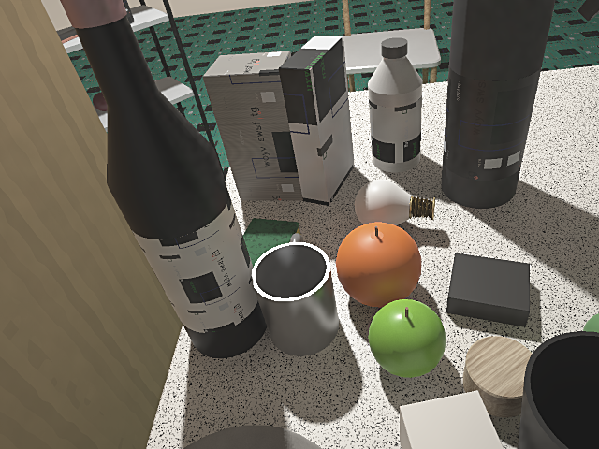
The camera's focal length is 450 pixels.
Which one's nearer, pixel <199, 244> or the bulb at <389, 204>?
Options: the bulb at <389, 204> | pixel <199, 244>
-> pixel <199, 244>
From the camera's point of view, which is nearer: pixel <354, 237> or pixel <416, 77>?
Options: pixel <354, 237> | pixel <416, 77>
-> pixel <354, 237>
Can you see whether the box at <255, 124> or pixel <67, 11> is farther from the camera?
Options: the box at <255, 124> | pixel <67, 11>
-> the box at <255, 124>
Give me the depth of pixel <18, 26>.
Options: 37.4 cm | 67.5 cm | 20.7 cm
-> 67.5 cm
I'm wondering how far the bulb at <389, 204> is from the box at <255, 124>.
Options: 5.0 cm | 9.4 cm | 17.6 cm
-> 17.6 cm
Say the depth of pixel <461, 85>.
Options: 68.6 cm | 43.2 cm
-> 43.2 cm
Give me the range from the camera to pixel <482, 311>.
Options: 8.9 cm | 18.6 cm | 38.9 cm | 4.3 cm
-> 38.9 cm
